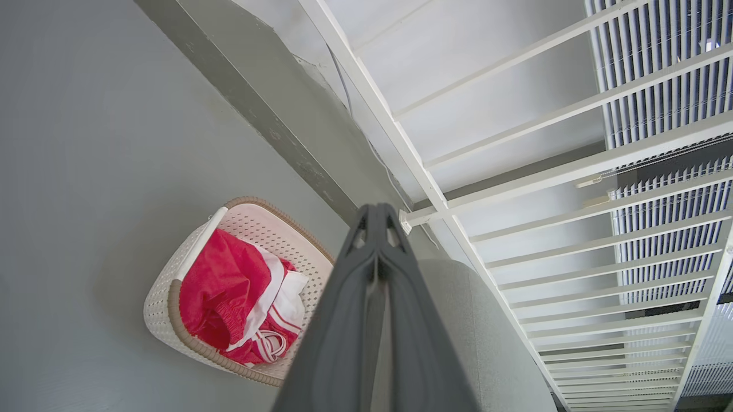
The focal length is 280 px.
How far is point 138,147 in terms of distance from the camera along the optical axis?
44.7 centimetres

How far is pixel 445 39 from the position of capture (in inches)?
32.84

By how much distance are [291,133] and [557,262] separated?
1.203m

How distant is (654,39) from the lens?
0.567m

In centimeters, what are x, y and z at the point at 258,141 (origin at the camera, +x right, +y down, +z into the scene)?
(-25.9, -13.7, 67.3)

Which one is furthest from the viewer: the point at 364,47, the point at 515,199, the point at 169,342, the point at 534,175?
the point at 515,199

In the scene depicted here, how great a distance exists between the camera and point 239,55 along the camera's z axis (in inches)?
23.86

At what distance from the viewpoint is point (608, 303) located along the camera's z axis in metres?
1.230

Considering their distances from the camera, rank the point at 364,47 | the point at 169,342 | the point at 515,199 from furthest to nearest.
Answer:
the point at 515,199 > the point at 364,47 > the point at 169,342

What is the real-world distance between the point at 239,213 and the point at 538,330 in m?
1.610

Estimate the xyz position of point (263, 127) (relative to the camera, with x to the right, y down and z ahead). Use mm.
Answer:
(-245, -169, 669)

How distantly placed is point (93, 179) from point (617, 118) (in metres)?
1.127

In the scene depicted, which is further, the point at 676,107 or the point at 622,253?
the point at 622,253

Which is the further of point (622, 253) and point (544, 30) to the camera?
point (622, 253)

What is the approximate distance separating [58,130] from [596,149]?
4.593ft

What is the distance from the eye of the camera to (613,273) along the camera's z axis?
1.145 m

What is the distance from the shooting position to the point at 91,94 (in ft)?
1.345

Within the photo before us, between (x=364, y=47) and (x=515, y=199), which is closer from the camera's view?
(x=364, y=47)

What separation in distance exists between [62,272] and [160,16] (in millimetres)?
489

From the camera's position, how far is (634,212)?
36.06 inches

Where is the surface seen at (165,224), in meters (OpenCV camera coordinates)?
(-0.325, 0.043, 0.447)

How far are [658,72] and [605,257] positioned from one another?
0.814 meters

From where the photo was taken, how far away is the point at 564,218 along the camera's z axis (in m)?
0.938
